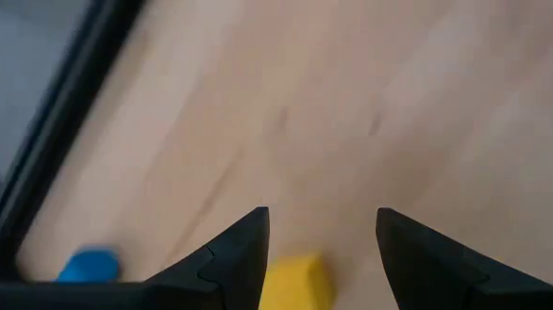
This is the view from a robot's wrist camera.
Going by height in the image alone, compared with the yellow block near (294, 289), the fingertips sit higher.
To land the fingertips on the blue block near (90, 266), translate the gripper 14 cm left, 7 cm down and 7 cm forward.
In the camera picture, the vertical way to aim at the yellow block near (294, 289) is down.
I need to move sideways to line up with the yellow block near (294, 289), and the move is 1 cm left.
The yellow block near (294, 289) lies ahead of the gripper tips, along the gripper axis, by 2 cm.
